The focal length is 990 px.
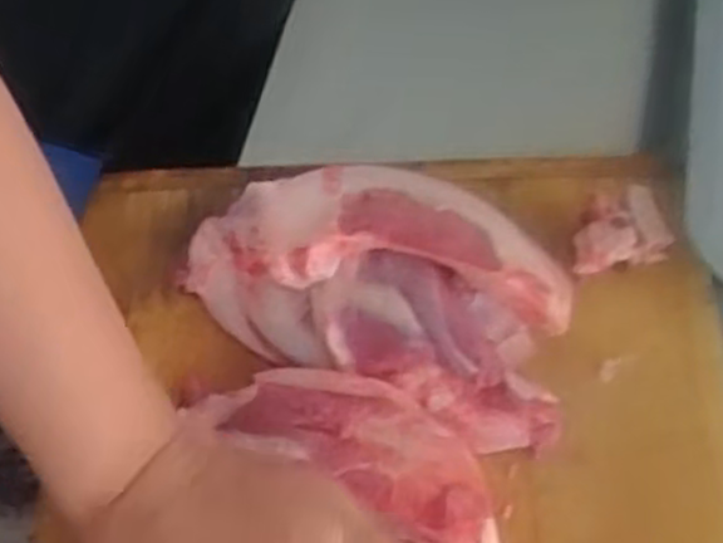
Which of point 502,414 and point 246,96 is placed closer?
point 502,414

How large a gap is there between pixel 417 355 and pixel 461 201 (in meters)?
0.08

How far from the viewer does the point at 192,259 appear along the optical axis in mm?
478

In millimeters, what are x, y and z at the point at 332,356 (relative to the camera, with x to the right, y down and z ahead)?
(-14, 39, 459)

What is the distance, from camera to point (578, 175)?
0.52 metres

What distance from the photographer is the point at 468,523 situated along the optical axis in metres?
0.43

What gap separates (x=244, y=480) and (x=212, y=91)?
33.5 centimetres

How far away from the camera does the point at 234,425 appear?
44.4 centimetres

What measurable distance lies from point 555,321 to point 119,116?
0.34 m

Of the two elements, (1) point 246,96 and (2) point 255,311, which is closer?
(2) point 255,311

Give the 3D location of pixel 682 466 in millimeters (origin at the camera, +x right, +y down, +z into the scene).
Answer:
(149, 91, 466)

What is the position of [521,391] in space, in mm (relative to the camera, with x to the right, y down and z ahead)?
(73, 55, 455)

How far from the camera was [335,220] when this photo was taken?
459 millimetres

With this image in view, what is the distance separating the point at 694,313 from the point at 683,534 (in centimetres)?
10.7

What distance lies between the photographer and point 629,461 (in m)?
0.47

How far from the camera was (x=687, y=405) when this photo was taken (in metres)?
0.48

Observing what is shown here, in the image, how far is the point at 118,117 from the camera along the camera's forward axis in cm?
64.7

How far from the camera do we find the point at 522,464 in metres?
0.47

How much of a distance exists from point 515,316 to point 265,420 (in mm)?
126

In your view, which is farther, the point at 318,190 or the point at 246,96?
the point at 246,96

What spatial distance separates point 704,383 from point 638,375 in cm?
3.2
